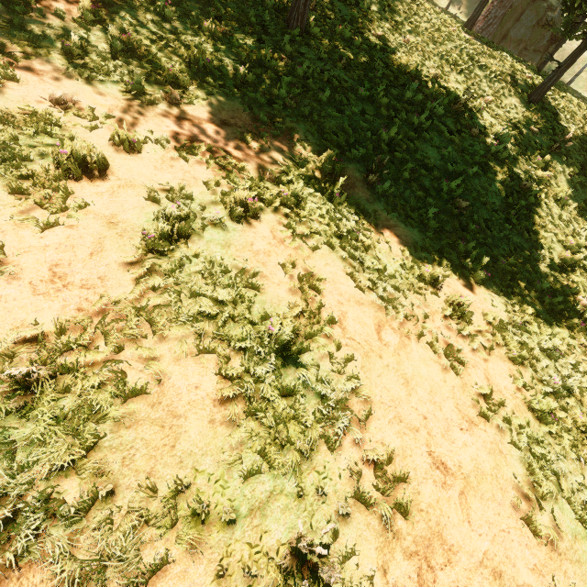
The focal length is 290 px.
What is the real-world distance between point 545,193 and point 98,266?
44.8 feet

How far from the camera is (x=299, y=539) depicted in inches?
107

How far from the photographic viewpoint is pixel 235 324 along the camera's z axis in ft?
13.1

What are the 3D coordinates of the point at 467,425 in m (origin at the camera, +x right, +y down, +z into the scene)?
(2.68, 2.03, 4.53)

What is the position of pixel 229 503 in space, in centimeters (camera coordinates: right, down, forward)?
(-64, 211, 294)

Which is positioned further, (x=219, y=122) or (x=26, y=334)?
(x=219, y=122)

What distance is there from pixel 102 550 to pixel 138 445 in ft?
2.62

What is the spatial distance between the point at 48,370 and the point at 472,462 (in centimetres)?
542

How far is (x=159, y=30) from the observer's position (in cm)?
783

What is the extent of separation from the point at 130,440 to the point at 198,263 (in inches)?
91.8

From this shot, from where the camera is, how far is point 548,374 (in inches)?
232

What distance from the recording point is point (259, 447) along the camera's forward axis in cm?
330

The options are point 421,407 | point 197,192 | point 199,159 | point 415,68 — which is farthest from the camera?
point 415,68

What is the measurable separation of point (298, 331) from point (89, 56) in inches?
308

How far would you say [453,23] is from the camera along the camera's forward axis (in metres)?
14.7

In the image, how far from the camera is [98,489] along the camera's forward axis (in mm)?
2605

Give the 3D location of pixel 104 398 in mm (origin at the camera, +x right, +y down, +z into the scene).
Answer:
(-1923, 1066, 2980)

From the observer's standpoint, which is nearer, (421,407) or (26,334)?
(26,334)

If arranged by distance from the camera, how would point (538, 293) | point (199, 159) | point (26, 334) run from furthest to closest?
1. point (538, 293)
2. point (199, 159)
3. point (26, 334)

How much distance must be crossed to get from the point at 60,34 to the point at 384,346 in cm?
954

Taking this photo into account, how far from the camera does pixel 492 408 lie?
4.81 m

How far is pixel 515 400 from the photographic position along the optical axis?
5.25m
